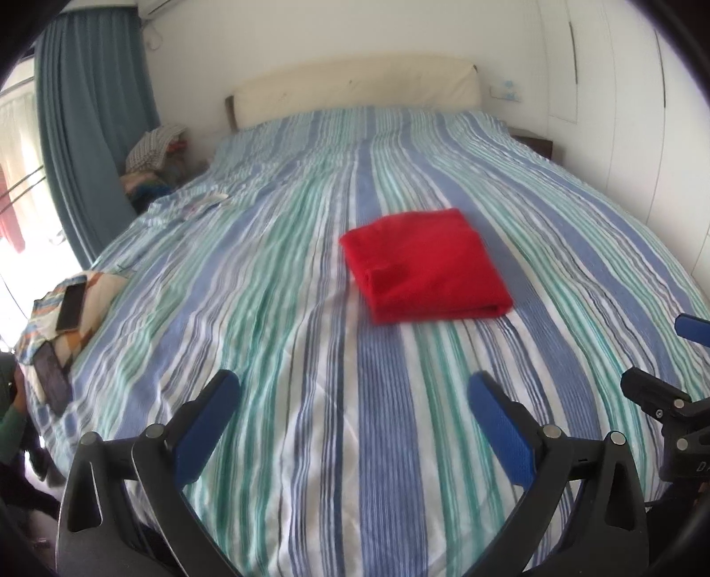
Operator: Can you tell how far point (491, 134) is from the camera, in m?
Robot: 1.062
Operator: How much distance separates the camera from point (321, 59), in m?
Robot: 1.268
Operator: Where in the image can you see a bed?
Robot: (275, 310)
